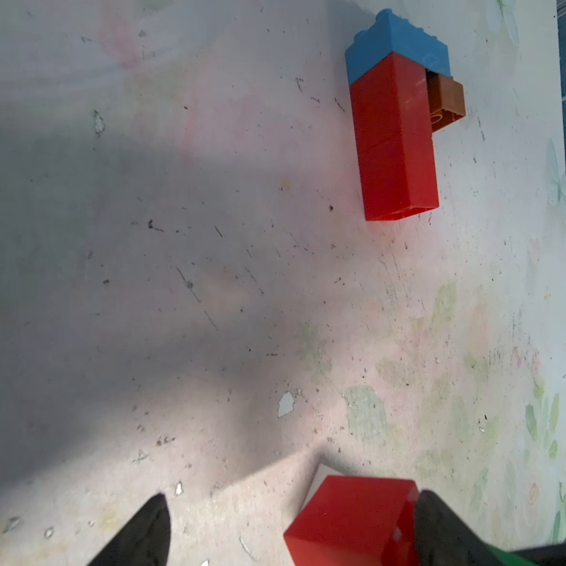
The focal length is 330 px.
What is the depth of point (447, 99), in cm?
20.3
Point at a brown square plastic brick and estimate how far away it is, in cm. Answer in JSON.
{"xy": [446, 91], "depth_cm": 20.2}
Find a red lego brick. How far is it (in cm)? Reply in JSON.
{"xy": [391, 90], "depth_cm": 17.6}
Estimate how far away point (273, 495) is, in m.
0.157
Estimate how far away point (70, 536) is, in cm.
10.9
